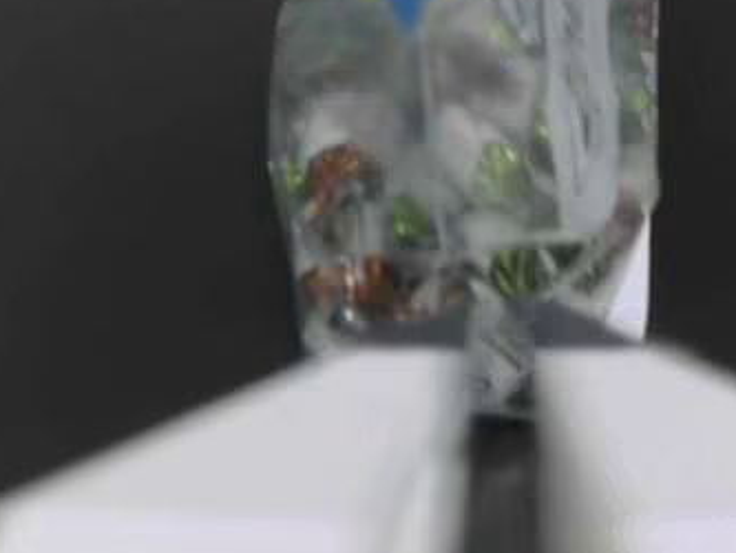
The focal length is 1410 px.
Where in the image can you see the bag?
(465, 96)

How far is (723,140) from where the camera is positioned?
1.011ft

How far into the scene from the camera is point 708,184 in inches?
11.88

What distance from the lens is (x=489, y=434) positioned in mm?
270

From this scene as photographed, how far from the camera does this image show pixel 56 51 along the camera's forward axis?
1.100 ft

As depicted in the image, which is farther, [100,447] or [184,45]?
[184,45]

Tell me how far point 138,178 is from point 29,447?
2.60 inches

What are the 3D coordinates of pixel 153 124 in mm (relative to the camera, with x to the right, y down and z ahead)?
(-48, -34, 321)

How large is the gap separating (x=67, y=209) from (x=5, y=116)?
3.2cm

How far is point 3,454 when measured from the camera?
0.910 feet

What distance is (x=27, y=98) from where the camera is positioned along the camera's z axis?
0.33 metres

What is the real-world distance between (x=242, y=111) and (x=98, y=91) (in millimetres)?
34

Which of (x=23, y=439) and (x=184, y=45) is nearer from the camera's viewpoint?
(x=23, y=439)

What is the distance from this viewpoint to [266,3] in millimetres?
340

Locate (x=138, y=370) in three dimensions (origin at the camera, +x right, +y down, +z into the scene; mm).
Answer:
(-45, 19, 286)

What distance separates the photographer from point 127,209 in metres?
0.31

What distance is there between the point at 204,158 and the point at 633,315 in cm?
10.1
